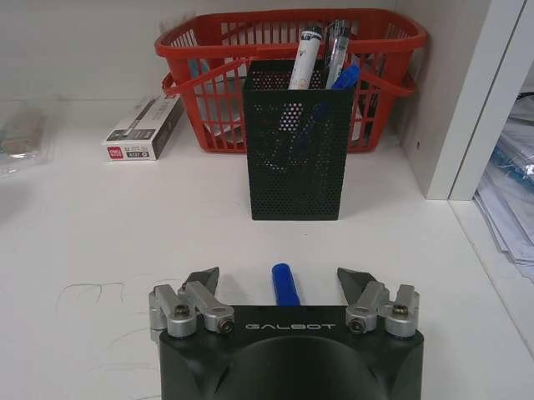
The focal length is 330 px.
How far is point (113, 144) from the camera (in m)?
0.352
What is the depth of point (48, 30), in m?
0.460
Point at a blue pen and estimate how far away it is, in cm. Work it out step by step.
Location: (284, 285)
Edge pixels: (274, 287), (294, 283)
Span in pixels = √((294 − 274)² + (287 − 283)²) = 20 px
Physical span ≈ 1.3 cm
Depth = focal length × physical span ÷ span in pixels = 330 × 1.3 ÷ 20 = 21.4 cm
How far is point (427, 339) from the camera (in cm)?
18.8
